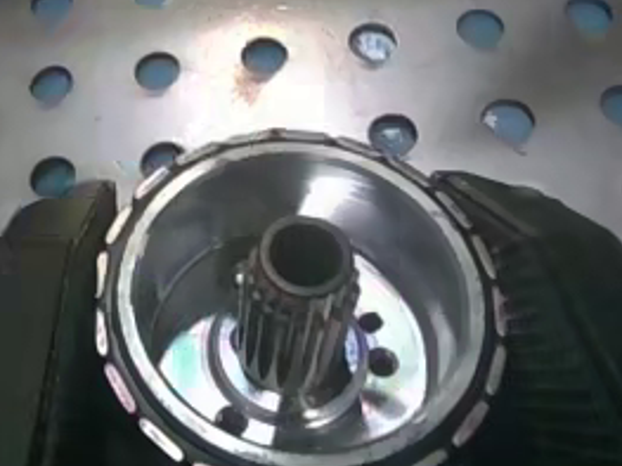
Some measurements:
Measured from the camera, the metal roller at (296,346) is nine centimetres away.
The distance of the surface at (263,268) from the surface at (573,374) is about three centimetres.
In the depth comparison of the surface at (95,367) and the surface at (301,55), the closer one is the surface at (95,367).
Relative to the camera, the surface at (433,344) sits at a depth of nine centimetres.
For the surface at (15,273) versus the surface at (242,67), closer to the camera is the surface at (15,273).
